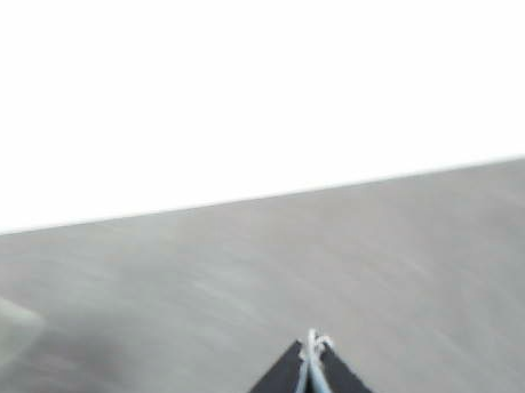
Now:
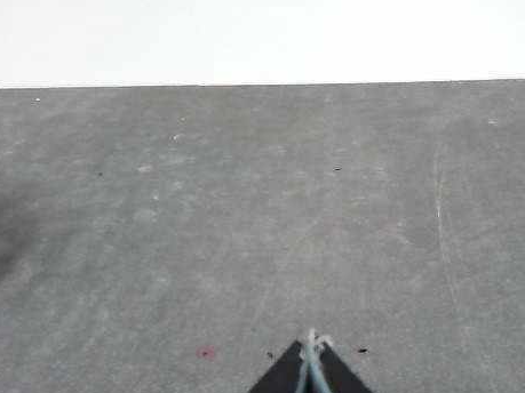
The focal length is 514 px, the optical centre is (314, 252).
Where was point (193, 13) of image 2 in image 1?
[249, 136]
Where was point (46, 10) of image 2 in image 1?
[125, 150]
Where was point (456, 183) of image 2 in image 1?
[506, 277]
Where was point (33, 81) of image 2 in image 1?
[117, 208]
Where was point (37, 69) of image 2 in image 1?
[119, 198]
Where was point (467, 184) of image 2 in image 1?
[516, 277]
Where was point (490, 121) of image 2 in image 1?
out of view
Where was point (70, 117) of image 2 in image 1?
[152, 241]
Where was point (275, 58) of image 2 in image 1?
[323, 164]
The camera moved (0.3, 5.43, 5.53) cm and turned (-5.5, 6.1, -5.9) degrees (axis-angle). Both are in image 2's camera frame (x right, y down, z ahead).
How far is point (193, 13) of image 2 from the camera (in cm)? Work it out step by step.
Same point in image 1: (249, 136)
Lens distortion: small
With the camera's turn undone = (249, 136) rotated by (5.5, -6.1, 5.9) degrees = (205, 71)
Parallax in y = 71 - 13 = 58 px
Pixels from centre = 71 - 252 = -181 px
Depth = (focal length * move down - pixels from centre * move ahead) / parallax = (514 * 5.43 - (-181) * 5.53) / 58 = (2791.02 - (-1000.93)) / 58 = 3791.95 / 58 = 65.4 cm
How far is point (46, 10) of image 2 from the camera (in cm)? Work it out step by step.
Same point in image 1: (125, 150)
Lens distortion: small
With the camera's turn undone = (125, 150) rotated by (5.5, -6.1, 5.9) degrees = (69, 68)
Parallax in y = 68 - 10 = 58 px
Pixels from centre = 68 - 252 = -184 px
Depth = (focal length * move down - pixels from centre * move ahead) / parallax = (514 * 5.43 - (-184) * 5.53) / 58 = (2791.02 - (-1017.52)) / 58 = 3808.54 / 58 = 65.7 cm
